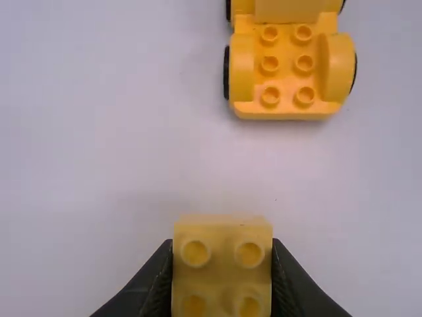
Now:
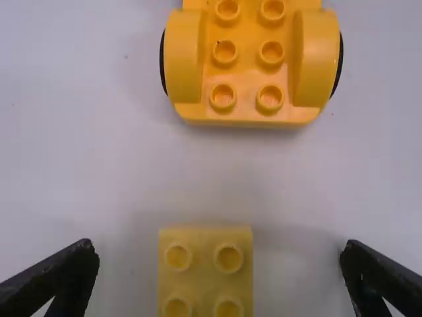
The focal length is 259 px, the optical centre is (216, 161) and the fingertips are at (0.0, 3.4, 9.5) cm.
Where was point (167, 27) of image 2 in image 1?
[231, 46]
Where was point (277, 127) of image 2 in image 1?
[310, 117]
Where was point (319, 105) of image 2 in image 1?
[341, 100]
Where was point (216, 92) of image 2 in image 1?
[265, 93]
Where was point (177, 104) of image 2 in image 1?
[236, 102]
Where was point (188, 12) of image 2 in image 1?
[244, 35]
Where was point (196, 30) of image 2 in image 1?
[252, 48]
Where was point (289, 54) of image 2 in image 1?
[317, 64]
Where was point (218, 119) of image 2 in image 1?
[267, 113]
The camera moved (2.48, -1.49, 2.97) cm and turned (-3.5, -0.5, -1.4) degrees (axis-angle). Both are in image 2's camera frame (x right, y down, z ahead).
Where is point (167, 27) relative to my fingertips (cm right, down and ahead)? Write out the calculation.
Same point in image 1: (231, 46)
Lens distortion: small
Without the rotation = (231, 46) rotated by (3.5, 0.5, 1.4) degrees = (237, 27)
Shift in x = 237 - 167 = 70 px
Pixels from centre = 237 - 216 = 21 px
Depth = (focal length × move right - pixels from centre × move ahead) / shift = (259 × 2.48 - 21 × 2.97) / 70 = (642.32 - 62.37) / 70 = 579.95 / 70 = 8.3 cm
Right of the camera = (x - centre x) × depth / focal length = (167 - 216) × 8.3 / 259 = -1.6 cm
Down from the camera = (y - centre y) × depth / focal length = (27 - 161) × 8.3 / 259 = -4.3 cm
From the fingertips = (right, down, depth) - fingertips = (-1.6, -4.3, 8.3) - (0.0, 3.4, 9.5) = (-1.6, -7.7, -1.2) cm
Between the fingers? no
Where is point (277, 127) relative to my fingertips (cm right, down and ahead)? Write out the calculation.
Same point in image 1: (310, 117)
Lens distortion: small
Without the rotation = (310, 117) rotated by (3.5, 0.5, 1.4) degrees = (315, 103)
Shift in x = 315 - 277 = 38 px
Pixels from centre = 315 - 216 = 99 px
Depth = (focal length × move right - pixels from centre × move ahead) / shift = (259 × 2.48 - 99 × 2.97) / 38 = (642.32 - 294.03) / 38 = 348.29 / 38 = 9.2 cm
Right of the camera = (x - centre x) × depth / focal length = (277 - 216) × 9.2 / 259 = 2.2 cm
Down from the camera = (y - centre y) × depth / focal length = (127 - 161) × 9.2 / 259 = -1.2 cm
From the fingertips = (right, down, depth) - fingertips = (2.2, -1.2, 9.2) - (0.0, 3.4, 9.5) = (2.2, -4.6, -0.3) cm
Between the fingers? no
